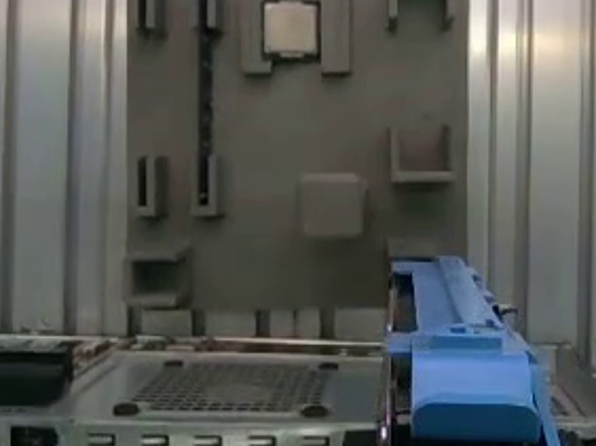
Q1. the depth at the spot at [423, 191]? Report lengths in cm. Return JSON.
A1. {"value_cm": 51.1}

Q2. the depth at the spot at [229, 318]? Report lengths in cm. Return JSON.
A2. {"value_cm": 53.1}

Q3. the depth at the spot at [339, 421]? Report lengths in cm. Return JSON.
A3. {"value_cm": 35.9}

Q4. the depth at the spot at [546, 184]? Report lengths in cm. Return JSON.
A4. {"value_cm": 51.1}

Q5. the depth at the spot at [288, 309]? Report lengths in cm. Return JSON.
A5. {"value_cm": 52.6}

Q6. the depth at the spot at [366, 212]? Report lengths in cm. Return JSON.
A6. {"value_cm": 51.5}

